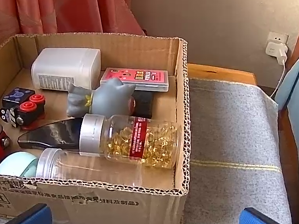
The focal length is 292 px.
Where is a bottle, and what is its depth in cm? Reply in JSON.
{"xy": [135, 142], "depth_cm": 26.4}
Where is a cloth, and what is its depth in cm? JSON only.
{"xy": [235, 146], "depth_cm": 34.7}
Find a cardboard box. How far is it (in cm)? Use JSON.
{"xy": [117, 205], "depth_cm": 22.3}
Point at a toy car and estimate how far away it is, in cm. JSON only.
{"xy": [22, 106], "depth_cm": 30.7}
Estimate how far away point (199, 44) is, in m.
1.12
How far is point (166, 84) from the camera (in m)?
0.37
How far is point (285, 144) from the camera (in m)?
0.98
